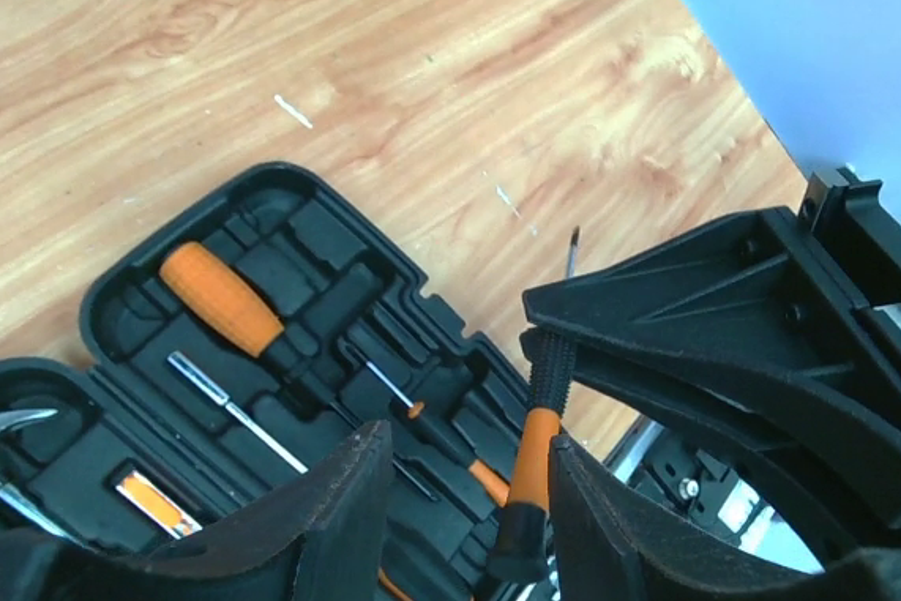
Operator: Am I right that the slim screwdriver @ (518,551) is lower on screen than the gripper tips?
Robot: Yes.
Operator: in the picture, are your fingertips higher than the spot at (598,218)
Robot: No.
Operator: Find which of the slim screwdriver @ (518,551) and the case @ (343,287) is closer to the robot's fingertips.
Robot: Closer one's the slim screwdriver.
